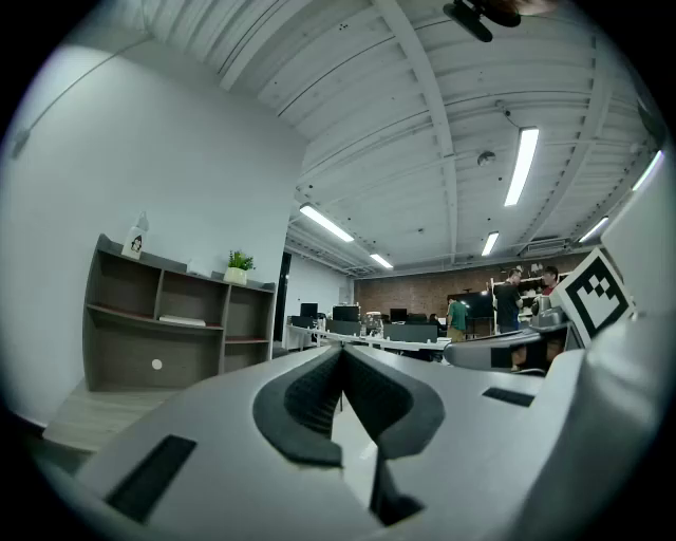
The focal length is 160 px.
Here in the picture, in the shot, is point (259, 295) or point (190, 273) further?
point (259, 295)

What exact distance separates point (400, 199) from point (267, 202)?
2056 mm

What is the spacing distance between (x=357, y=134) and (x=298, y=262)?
3.555 metres

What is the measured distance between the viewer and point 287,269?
4.134 m

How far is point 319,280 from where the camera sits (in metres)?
5.026

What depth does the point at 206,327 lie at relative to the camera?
54.5 centimetres

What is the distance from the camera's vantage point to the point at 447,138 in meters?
1.074

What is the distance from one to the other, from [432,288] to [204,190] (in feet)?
18.084

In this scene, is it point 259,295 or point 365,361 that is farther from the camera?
point 259,295

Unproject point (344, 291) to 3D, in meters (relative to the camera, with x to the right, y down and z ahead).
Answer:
(0.264, 0.781, 5.611)

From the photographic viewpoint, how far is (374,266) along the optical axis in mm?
5277

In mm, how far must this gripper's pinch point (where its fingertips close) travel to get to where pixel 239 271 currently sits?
774

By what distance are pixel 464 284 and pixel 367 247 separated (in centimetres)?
327.5

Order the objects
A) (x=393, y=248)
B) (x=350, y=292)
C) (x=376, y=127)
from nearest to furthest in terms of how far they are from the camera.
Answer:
(x=376, y=127) < (x=393, y=248) < (x=350, y=292)

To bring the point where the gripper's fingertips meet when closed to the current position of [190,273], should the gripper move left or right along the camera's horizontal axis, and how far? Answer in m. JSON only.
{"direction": "left", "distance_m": 0.629}

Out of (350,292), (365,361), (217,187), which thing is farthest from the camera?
(350,292)

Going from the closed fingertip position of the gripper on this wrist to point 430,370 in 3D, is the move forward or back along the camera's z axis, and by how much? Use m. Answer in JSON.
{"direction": "back", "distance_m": 0.045}

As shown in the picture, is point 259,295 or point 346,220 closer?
point 259,295

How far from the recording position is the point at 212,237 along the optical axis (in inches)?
27.75

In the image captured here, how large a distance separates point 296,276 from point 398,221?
9.682 ft

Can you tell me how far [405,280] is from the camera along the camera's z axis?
5.118 meters

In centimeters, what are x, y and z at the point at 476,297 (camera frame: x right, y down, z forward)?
(393.5, 79.9, 361.4)

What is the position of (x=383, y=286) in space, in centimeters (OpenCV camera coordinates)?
(162.9, 62.1, 542.8)

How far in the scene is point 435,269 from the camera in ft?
15.048

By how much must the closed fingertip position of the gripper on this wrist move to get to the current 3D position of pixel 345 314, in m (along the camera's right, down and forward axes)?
(0.150, 0.790, 2.788)

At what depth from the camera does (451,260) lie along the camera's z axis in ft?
13.809

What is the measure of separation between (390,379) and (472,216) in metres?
3.539
